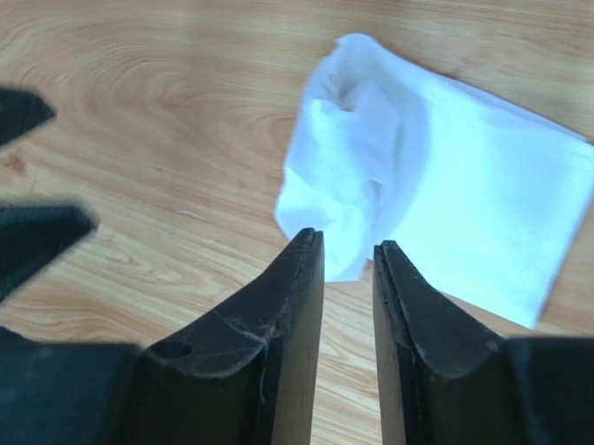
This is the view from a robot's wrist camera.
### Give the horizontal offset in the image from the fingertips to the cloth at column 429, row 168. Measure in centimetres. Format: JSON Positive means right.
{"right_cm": 3.4}

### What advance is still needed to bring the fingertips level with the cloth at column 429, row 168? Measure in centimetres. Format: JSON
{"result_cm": 7.1}

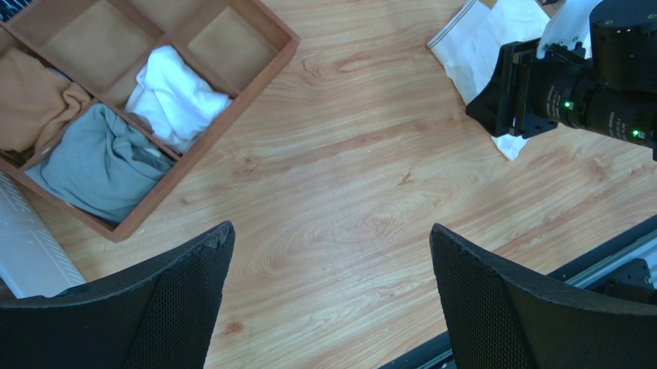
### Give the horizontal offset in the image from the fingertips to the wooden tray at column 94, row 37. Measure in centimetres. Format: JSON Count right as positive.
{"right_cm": -23.4}

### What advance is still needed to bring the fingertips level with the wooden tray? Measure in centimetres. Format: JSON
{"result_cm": 23.6}

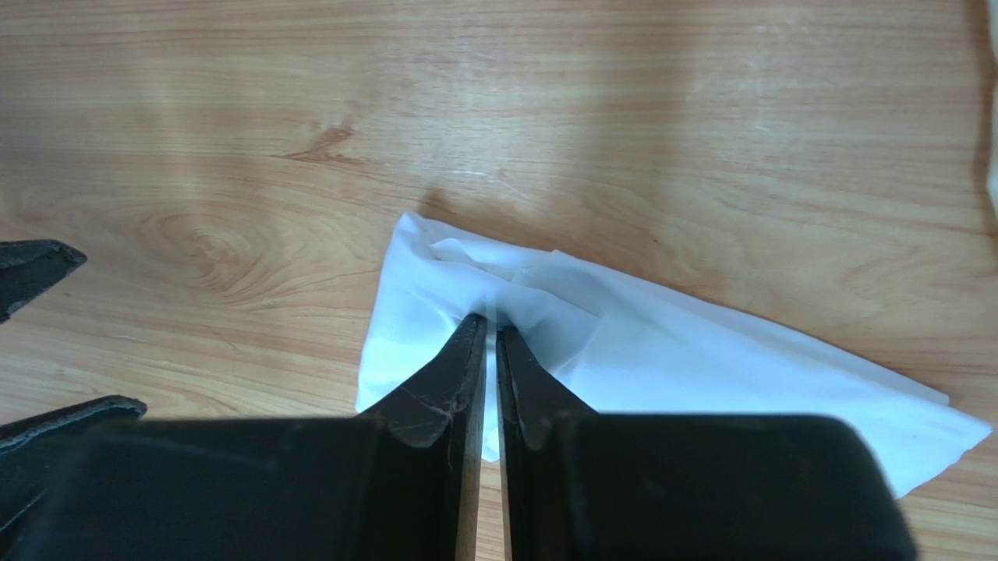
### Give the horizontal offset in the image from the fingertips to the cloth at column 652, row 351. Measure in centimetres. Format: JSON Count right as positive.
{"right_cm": 4.7}

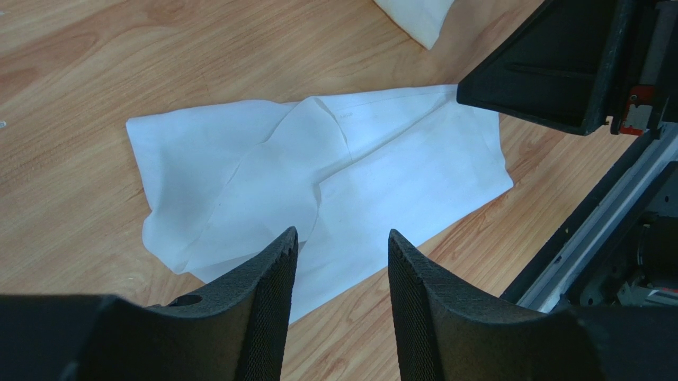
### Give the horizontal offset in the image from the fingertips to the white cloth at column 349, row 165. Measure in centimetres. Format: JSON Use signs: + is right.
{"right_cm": 0.4}

